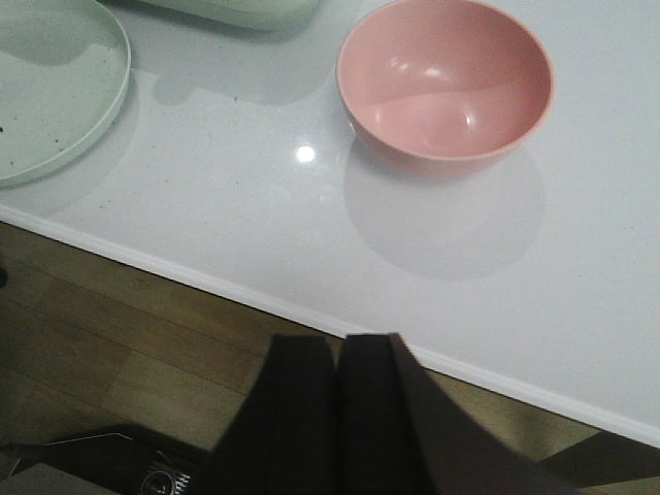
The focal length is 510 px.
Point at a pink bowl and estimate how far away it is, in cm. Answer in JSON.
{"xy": [446, 81], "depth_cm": 37.0}
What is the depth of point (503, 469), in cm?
6.7
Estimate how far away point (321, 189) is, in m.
0.350
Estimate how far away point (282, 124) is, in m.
0.374
